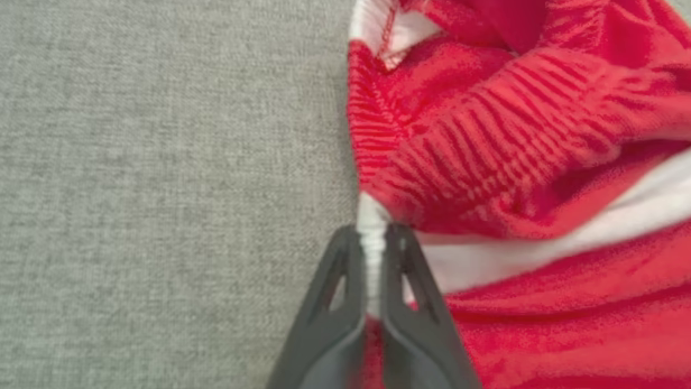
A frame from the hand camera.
- Which one is closer up, the surface at 77,53 or the surface at 424,327?
- The surface at 424,327.
- the surface at 196,82 further than 6.1 cm from cam
True or false?
- True.
- Quick sanity check: the surface at 173,300 more than 6 cm out from the camera? True or false?
- True.
